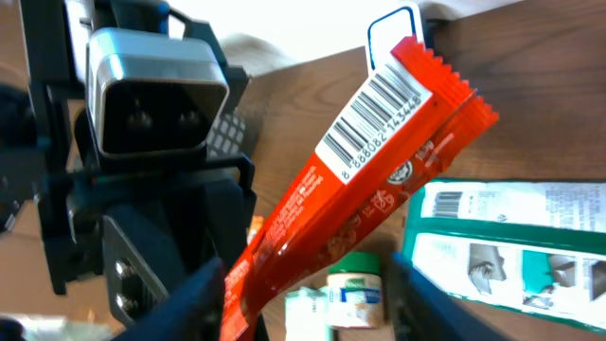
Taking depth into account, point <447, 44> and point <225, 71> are 0.460 m apart.
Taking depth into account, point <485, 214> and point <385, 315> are 0.170 m apart.
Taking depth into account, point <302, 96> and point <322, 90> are 0.058 m apart.
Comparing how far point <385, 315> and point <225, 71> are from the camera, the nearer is point <225, 71>.
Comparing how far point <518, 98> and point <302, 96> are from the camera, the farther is point <302, 96>.
